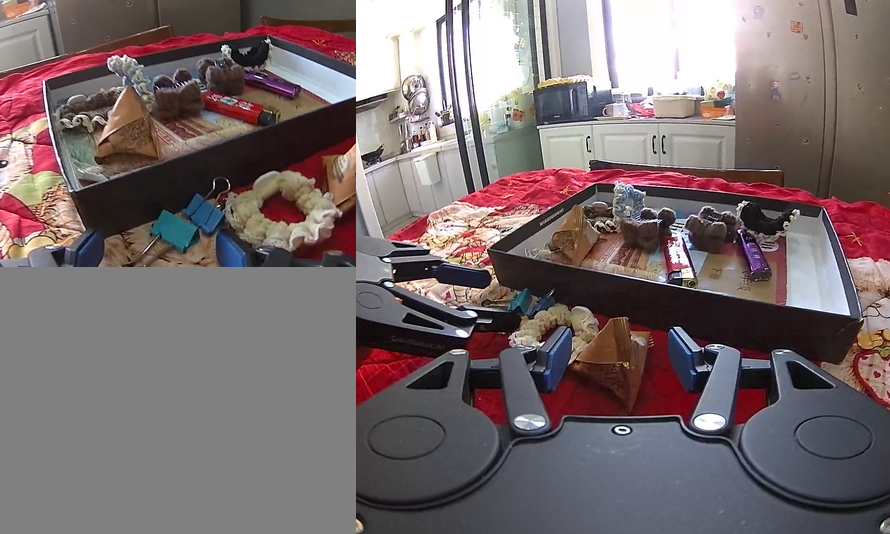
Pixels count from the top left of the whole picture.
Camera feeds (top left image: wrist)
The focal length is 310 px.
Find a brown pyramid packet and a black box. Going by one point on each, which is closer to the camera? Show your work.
Brown pyramid packet: pixel (130, 131), depth ≈ 22.1 cm
Black box: pixel (249, 160), depth ≈ 19.8 cm
Depths: 19.8 < 22.1
Answer: black box
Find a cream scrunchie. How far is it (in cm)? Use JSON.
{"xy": [282, 214], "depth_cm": 18.3}
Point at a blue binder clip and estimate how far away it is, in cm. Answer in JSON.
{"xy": [205, 212], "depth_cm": 18.4}
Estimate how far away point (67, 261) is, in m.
0.105
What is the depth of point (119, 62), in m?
0.276
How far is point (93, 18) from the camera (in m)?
1.193
